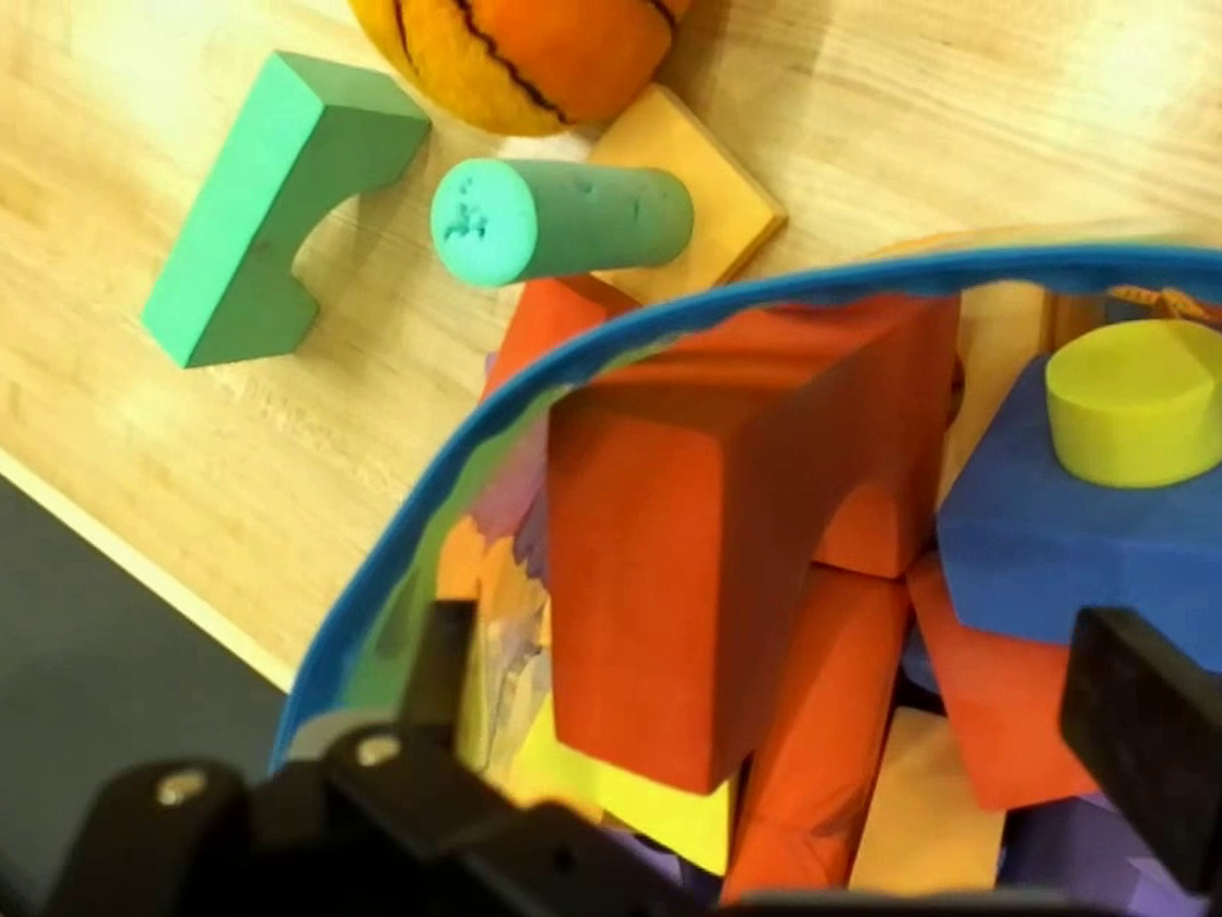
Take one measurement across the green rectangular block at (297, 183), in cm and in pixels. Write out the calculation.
Actual size ≈ 15.6 cm
Edge pixels: (196, 364), (362, 69)
Size in the image = sqrt((362 - 196)^2 + (364 - 69)^2) = 338 px
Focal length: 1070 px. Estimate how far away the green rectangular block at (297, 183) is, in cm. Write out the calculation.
Distance = focal length * actual size / size in the image = 1070 * 15.6 / 338 = 49.4 cm
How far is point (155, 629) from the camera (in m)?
2.091
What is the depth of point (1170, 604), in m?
0.239
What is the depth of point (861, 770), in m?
0.323
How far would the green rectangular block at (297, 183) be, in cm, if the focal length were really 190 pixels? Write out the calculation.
Distance = focal length * actual size / size in the image = 190 * 15.6 / 338 = 8.8 cm
